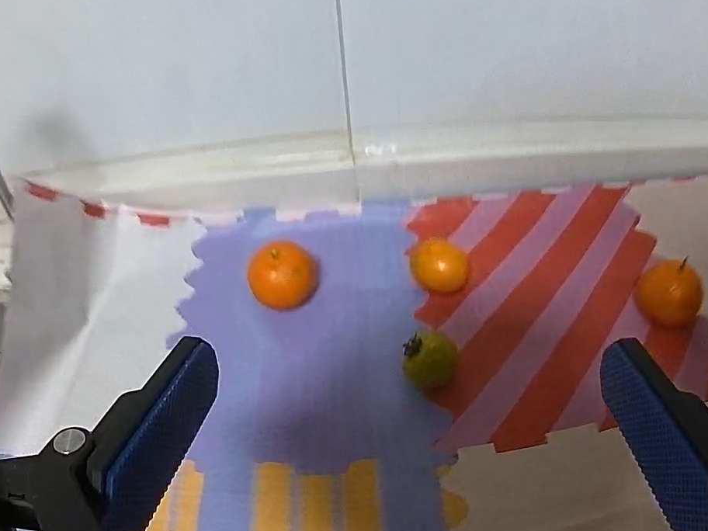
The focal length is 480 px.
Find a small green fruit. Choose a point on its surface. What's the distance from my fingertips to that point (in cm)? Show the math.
Where the fingertips would meet: pixel (408, 331), depth: about 13.1 cm
Small green fruit: pixel (428, 357), depth: about 22.0 cm
Ahead = object depth - fingertip depth = 22.0 - 13.1 = 8.9 cm
Right of the fingertips: about 0.9 cm
Down from the fingertips: about 3.7 cm
Total distance = sqrt(ahead^2 + right^2 + down^2) = sqrt(8.9^2 + 0.9^2 + 3.7^2) = 9.7 cm
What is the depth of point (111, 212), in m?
0.30
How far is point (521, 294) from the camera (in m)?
0.28
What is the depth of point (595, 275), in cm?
28.9
